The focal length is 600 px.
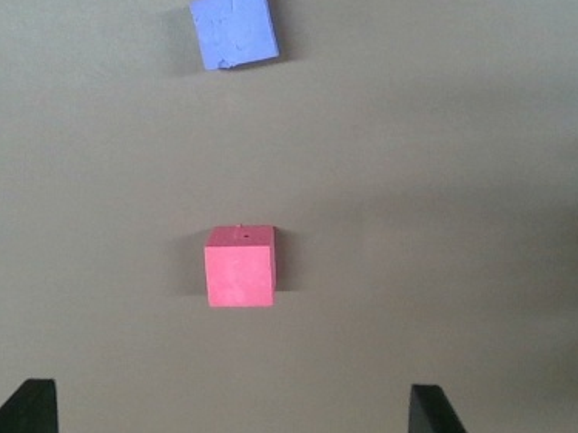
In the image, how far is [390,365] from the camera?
631 mm

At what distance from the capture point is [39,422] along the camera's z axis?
141mm

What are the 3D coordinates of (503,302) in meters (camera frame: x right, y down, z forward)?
(0.215, 0.086, 0.608)

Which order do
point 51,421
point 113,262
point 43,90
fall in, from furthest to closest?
point 113,262 > point 43,90 > point 51,421

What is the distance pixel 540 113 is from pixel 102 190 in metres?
0.42

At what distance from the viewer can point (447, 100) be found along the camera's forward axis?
555 millimetres

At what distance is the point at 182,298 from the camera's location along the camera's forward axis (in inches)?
24.30

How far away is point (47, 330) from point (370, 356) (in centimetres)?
34.3

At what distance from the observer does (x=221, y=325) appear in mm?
625

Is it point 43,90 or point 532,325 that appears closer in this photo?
point 43,90

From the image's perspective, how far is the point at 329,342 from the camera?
62.6 cm

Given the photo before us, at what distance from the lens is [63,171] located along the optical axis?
584mm

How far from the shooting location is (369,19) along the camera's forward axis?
53.7cm

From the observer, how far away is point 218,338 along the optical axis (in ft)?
2.06

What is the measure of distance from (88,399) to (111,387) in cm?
3.1

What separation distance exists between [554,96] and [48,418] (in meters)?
0.53

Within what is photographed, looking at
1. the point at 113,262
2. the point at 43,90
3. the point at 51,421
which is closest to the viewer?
the point at 51,421

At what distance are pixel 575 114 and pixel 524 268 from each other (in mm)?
156

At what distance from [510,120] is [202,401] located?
1.399ft

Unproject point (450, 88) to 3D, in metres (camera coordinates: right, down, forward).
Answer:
(0.149, -0.118, 0.552)

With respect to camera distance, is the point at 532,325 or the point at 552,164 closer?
the point at 552,164

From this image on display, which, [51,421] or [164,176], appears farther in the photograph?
[164,176]

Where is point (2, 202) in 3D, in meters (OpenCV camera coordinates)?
(-0.290, -0.014, 0.594)
